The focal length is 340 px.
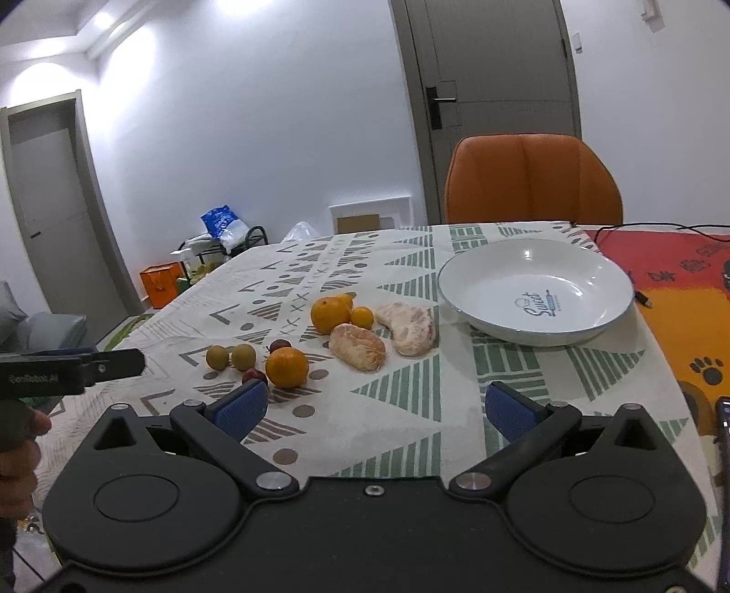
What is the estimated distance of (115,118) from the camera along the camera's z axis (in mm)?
1804

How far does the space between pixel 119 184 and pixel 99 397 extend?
273.6cm

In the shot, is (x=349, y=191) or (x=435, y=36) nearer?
(x=435, y=36)

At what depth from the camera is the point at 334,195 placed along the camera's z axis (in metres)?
1.864

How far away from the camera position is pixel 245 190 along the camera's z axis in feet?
6.396

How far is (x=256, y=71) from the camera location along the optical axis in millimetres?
1559

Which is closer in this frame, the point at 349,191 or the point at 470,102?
the point at 470,102

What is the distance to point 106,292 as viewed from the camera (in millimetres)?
2176

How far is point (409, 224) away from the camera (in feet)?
5.999

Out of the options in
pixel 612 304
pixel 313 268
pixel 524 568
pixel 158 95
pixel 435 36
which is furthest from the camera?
pixel 158 95

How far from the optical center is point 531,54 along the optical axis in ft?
4.103

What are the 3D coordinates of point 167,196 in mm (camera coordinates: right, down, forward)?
(-1517, -760, 2070)

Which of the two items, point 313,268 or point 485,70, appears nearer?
point 313,268

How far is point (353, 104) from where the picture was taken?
1.592 meters

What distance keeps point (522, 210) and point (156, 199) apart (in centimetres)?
245.4

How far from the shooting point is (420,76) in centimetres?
144.9

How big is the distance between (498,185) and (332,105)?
1.253 meters

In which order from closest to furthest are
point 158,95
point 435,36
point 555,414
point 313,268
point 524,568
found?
point 524,568 < point 555,414 < point 313,268 < point 435,36 < point 158,95

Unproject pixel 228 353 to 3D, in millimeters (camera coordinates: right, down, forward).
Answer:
(-158, 57, 343)

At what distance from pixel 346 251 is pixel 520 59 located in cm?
154.8

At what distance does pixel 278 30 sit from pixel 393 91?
2.587ft

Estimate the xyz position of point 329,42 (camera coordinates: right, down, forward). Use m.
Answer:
(-0.243, -1.382, 1.427)

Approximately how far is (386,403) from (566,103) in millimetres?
1816
